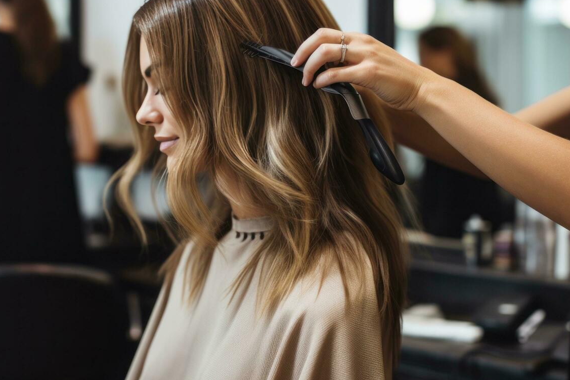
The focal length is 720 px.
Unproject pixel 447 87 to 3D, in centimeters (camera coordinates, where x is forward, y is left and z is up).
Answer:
(91, -21, 13)

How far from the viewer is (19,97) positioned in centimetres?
250

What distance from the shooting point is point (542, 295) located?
195 centimetres

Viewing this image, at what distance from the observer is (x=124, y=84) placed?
127 centimetres

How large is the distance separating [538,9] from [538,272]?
2.44 feet

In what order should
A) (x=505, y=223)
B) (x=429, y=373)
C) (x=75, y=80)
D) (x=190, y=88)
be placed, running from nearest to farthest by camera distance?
(x=190, y=88), (x=429, y=373), (x=505, y=223), (x=75, y=80)

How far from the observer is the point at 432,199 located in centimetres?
228

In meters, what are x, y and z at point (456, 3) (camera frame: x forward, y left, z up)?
(2.19, -0.52, 0.57)

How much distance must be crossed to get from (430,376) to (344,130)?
89 cm

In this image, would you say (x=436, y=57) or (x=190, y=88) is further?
(x=436, y=57)

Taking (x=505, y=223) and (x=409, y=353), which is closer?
(x=409, y=353)

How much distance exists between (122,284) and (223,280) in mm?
1717

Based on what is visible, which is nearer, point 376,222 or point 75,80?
point 376,222

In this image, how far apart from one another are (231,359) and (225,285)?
0.16 metres

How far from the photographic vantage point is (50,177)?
257 cm

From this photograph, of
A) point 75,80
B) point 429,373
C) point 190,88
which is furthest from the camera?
point 75,80

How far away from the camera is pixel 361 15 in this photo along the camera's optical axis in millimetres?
2227

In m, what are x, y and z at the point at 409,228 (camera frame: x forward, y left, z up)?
(2.30, -0.39, -0.12)

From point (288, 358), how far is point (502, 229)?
1336 millimetres

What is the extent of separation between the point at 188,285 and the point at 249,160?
1.07ft

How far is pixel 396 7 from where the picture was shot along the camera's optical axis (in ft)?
7.23

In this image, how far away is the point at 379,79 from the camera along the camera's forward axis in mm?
910

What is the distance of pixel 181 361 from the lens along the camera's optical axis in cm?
119
